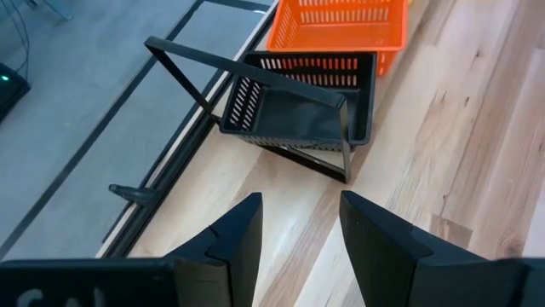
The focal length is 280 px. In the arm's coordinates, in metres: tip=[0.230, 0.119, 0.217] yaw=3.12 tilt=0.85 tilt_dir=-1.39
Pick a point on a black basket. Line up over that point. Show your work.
Black basket: at (266, 111)
Where the gripper would land: (330, 265)
Offset right in the image ~ -0.064 m
Offset up in the image ~ 0.185 m
Image right, in the arm's axes = (cos(yaw), sin(yaw)) = (cos(3.12), sin(3.12)) = (-1.000, 0.022)
Image up, in the arm's axes = (-sin(yaw), cos(yaw)) = (-0.022, -1.000)
Move = offset right * image right + offset up * image up = -0.064 * (-1.000, 0.022) + 0.185 * (-0.022, -1.000) = (0.060, -0.186) m
Goal = tip + move = (0.230, 0.119) + (0.060, -0.186) = (0.290, -0.067) m
Distance to move = sqrt(0.060**2 + (-0.186)**2) = 0.195 m
Lined up already (within 0.02 m)? 0.195 >= 0.02, so no
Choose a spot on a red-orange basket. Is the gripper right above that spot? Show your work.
Red-orange basket: at (320, 26)
Where the gripper would land: (330, 265)
Offset right in the image ~ 0.017 m, after correcting for the viewing angle (in raw pixels, the point is left of the landing spot)
Offset up in the image ~ 0.319 m
Image right, in the arm's axes = (cos(yaw), sin(yaw)) = (cos(3.12), sin(3.12)) = (-1.000, 0.022)
Image up, in the arm's axes = (-sin(yaw), cos(yaw)) = (-0.022, -1.000)
Move = offset right * image right + offset up * image up = 0.017 * (-1.000, 0.022) + 0.319 * (-0.022, -1.000) = (-0.024, -0.319) m
Goal = tip + move = (0.230, 0.119) + (-0.024, -0.319) = (0.206, -0.200) m
Distance to move = sqrt((-0.024)**2 + (-0.319)**2) = 0.320 m
Lined up (within 0.02 m)? 0.320 >= 0.02, so no
